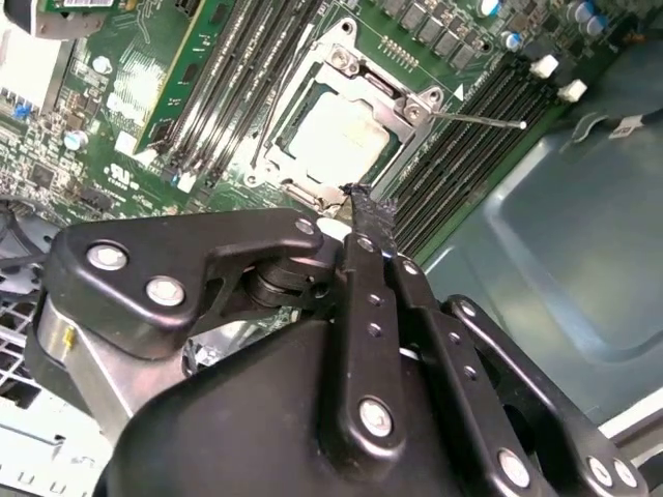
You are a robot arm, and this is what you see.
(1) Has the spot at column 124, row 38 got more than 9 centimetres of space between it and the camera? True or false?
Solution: True
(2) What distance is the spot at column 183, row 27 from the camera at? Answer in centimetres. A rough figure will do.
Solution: That's 20 centimetres.
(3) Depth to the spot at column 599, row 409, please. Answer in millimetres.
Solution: 121 millimetres.
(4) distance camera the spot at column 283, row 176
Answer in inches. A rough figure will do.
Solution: It's about 9 inches away.
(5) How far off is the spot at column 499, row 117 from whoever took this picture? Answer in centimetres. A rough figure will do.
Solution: I'd estimate 22 centimetres.
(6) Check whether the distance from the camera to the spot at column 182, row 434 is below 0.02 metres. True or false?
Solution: False
